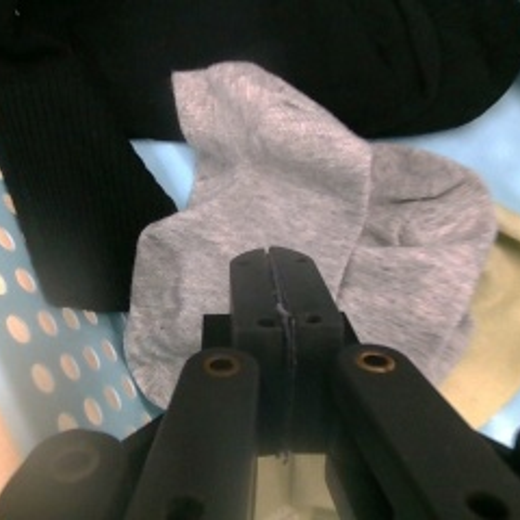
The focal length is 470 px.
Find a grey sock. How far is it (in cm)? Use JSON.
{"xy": [401, 256], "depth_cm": 12.8}
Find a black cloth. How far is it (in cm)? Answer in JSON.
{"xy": [408, 63], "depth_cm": 16.8}
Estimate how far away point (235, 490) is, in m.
0.050
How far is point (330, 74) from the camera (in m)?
0.173
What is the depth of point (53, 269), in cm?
15.6
